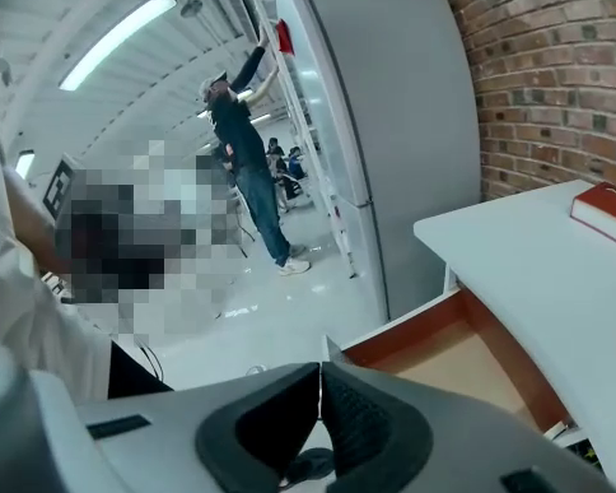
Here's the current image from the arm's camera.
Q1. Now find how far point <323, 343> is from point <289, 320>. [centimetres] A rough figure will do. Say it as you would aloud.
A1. One hundred one centimetres

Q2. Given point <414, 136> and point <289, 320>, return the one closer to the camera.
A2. Point <414, 136>

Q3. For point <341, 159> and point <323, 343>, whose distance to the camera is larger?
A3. Point <341, 159>

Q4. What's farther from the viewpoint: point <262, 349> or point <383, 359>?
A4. Point <262, 349>

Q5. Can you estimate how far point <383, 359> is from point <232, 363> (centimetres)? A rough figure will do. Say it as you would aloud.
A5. One hundred eleven centimetres

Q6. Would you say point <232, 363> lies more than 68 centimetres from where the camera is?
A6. Yes

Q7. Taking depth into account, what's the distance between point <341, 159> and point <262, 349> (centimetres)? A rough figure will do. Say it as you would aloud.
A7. One hundred sixteen centimetres

